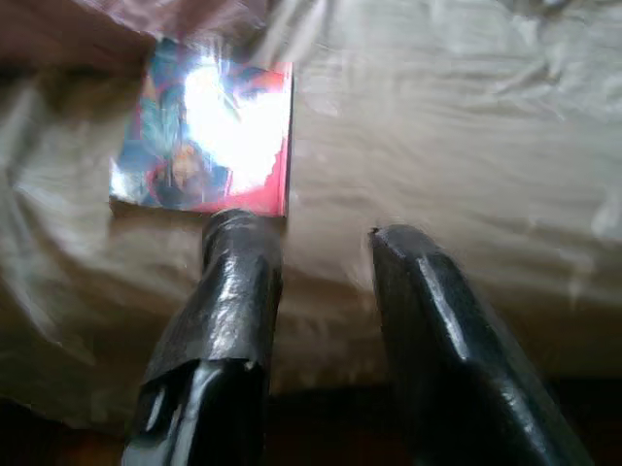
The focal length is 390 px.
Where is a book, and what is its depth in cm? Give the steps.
Position in the image: (210, 132)
Endpoints: (131, 120), (289, 140)
Size in pixels = √((289 − 131)² + (140 − 120)²) = 159 px
Physical size ≈ 15.3 cm
Depth = focal length × physical size ÷ size in pixels = 390 × 15.3 ÷ 159 = 37.5 cm
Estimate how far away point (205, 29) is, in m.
0.459
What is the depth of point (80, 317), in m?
0.309
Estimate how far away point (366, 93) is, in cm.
46.4
